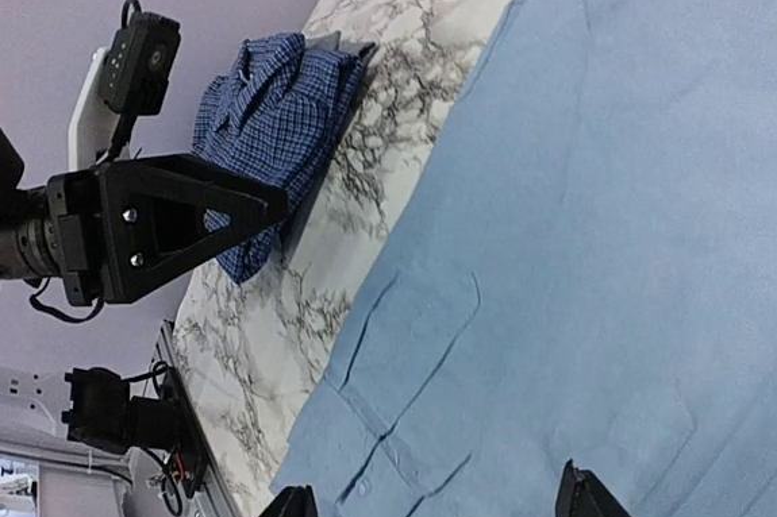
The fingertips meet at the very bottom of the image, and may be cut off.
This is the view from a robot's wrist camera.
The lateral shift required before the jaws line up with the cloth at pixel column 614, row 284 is 8.0 centimetres right.
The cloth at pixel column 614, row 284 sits 18.3 centimetres from the camera.
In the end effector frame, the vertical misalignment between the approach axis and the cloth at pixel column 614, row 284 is 0.4 centimetres up.
